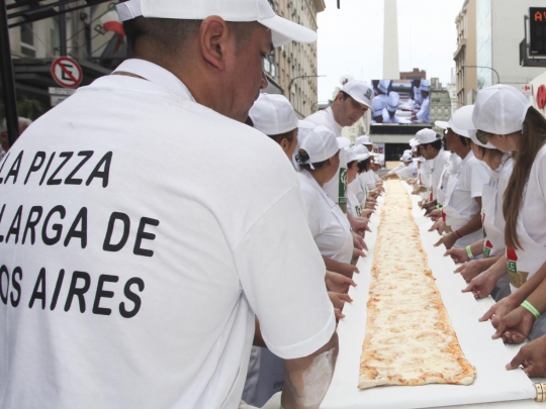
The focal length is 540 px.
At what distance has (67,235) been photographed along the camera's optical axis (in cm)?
93

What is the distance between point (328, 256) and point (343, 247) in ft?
0.37

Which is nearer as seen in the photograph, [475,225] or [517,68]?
[475,225]

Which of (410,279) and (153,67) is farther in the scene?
(410,279)

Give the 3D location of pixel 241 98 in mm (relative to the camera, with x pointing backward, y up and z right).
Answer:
(-1171, 230, -68)

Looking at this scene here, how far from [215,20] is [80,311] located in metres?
0.59

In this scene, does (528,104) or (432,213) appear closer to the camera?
(528,104)

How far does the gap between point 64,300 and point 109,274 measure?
10 centimetres

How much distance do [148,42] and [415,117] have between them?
50.7 metres

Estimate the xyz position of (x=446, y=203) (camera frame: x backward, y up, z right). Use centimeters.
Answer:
(-511, 1, 166)

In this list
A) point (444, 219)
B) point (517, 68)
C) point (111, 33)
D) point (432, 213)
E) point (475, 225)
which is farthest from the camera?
point (517, 68)

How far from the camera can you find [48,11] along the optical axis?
680 centimetres

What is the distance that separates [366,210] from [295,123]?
171 inches

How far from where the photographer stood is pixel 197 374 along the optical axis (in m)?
0.97

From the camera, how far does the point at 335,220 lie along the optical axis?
3.48 metres

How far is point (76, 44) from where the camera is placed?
14.7m

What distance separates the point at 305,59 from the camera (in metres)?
45.1

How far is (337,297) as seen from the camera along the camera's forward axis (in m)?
2.65

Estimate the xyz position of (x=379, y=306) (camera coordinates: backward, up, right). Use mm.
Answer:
(-2834, -540, 564)

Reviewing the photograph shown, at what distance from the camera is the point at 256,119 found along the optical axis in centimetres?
317

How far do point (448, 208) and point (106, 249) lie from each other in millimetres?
4409

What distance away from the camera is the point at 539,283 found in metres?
2.40

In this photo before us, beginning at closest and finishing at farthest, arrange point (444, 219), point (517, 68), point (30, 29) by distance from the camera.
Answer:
point (444, 219), point (30, 29), point (517, 68)
